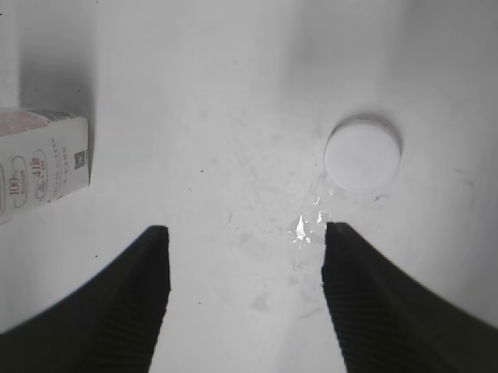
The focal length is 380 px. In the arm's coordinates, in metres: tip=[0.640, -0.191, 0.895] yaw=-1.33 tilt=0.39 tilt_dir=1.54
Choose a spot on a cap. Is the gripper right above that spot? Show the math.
Cap: at (362, 154)
Spot straight below the gripper: (314, 157)
Offset right in the picture: about 0.027 m
Offset up in the picture: about 0.006 m
Picture right, in the arm's axes = (cos(yaw), sin(yaw)) = (cos(-1.33), sin(-1.33)) = (0.238, -0.971)
Picture up, in the arm's axes = (-sin(yaw), cos(yaw)) = (0.971, 0.238)
Move = offset right * picture right + offset up * picture up = 0.027 * (0.238, -0.971) + 0.006 * (0.971, 0.238) = (0.012, -0.025) m
New position = tip + move = (0.640, -0.191) + (0.012, -0.025) = (0.652, -0.216) m
Length of the move = sqrt(0.012^2 + (-0.025)^2) = 0.028 m
Lined up (within 0.02 m)? 0.028 >= 0.02, so no
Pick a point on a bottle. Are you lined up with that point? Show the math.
Bottle: at (39, 160)
Spot straight below the gripper: (314, 157)
Offset right in the picture: about -0.148 m
Offset up in the picture: about -0.002 m
Picture right, in the arm's axes = (cos(yaw), sin(yaw)) = (cos(-1.33), sin(-1.33)) = (0.238, -0.971)
Picture up, in the arm's axes = (-sin(yaw), cos(yaw)) = (0.971, 0.238)
Move = offset right * picture right + offset up * picture up = -0.148 * (0.238, -0.971) + (-0.002) * (0.971, 0.238) = (-0.037, 0.143) m
New position = tip + move = (0.640, -0.191) + (-0.037, 0.143) = (0.603, -0.048) m
Length of the move = sqrt((-0.037)^2 + 0.143^2) = 0.148 m
Lined up (within 0.02 m)? 0.148 >= 0.02, so no
